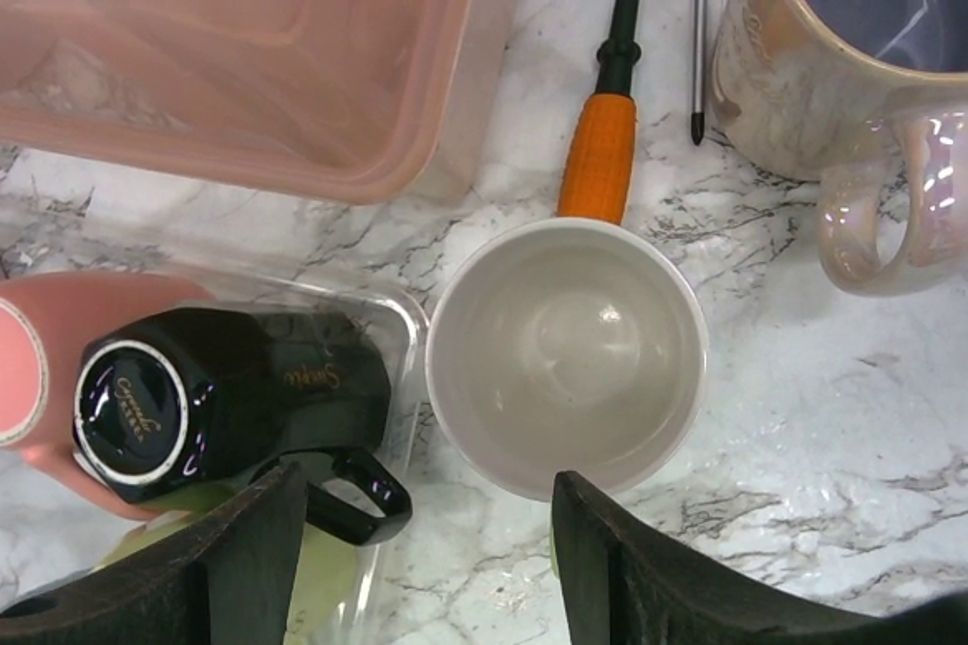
Prompt: To tow the marbled mug at x=844, y=100 toward the nearer side edge of the picture, do you pull it right?
[1] yes [2] no
Response: [1]

Prompt: Which side of the orange-handled screwdriver at x=597, y=150, right or left in the image, would need padding to protect it from a sideways knock against the marbled mug at x=844, y=100?
[1] right [2] left
Response: [1]

